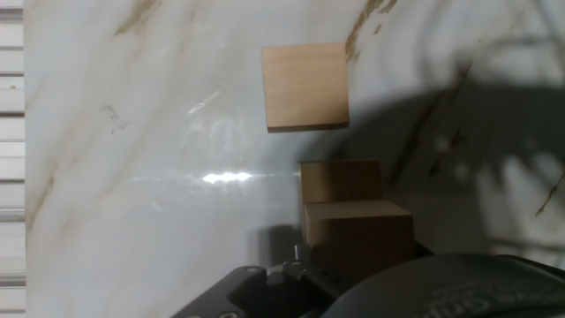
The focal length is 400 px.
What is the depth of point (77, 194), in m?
0.278
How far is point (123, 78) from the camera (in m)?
0.279
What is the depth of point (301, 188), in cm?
24.2
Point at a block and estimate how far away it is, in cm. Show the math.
Pixel: (305, 69)
Endpoints: (303, 45), (308, 129)
Apparent size = sqrt((308 - 303)**2 + (129 - 45)**2) = 84 px
Physical size ~ 5.0 cm
Depth = focal length * physical size / apparent size = 400 * 5.0 / 84 = 23.8 cm
